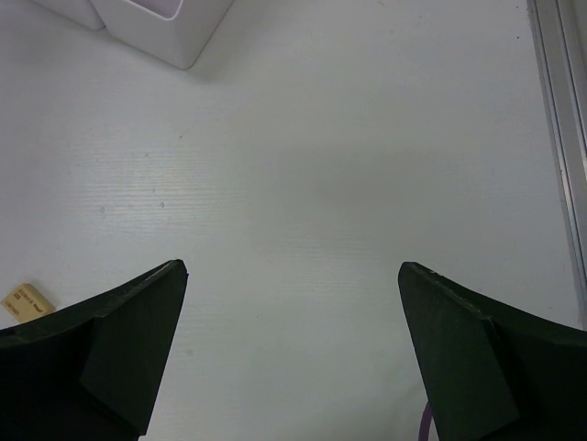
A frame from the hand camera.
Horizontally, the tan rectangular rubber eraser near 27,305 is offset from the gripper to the left.
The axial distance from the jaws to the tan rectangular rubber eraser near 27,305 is 0.05 m.
